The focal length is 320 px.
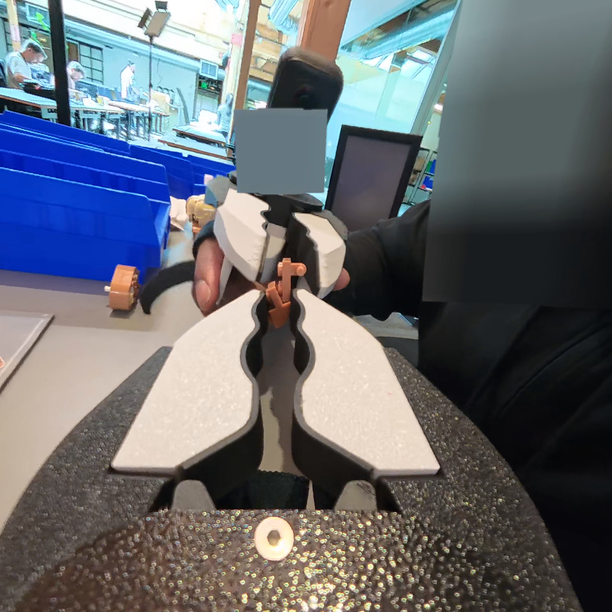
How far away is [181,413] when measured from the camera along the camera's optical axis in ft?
0.229

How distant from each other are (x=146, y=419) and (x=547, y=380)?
0.265 m

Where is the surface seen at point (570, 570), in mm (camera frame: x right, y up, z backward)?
(157, -159, -200)

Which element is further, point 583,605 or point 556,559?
point 583,605

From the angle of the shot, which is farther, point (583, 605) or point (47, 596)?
point (583, 605)

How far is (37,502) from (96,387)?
0.189 m

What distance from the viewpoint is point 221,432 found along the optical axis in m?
0.066

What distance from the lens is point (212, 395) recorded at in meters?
0.075

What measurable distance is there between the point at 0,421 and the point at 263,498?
16.0cm

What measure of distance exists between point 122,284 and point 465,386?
33.5 centimetres

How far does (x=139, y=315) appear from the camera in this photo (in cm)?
29.8

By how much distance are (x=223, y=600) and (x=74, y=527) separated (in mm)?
29

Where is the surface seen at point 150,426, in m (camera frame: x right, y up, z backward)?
(-0.035, -0.026, -0.066)

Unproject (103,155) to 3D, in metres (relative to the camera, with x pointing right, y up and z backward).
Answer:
(-0.288, 0.211, -0.437)

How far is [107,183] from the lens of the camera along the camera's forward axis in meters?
0.448

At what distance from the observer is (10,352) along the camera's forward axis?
211mm

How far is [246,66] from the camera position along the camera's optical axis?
197.98 inches

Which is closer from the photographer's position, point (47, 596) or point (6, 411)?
point (47, 596)

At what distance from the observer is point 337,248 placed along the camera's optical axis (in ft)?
0.581

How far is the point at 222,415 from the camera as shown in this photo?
7.1cm

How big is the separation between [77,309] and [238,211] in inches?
8.39
